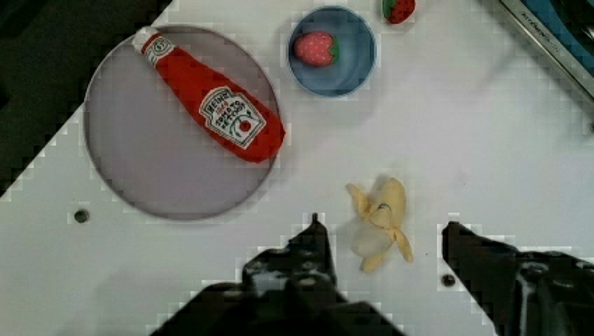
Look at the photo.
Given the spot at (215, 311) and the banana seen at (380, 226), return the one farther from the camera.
banana seen at (380, 226)

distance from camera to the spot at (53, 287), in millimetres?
554

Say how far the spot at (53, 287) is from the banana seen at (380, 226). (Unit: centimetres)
42.7

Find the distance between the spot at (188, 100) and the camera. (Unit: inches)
20.3

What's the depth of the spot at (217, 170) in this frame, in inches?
21.9

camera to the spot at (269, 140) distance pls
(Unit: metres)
0.510

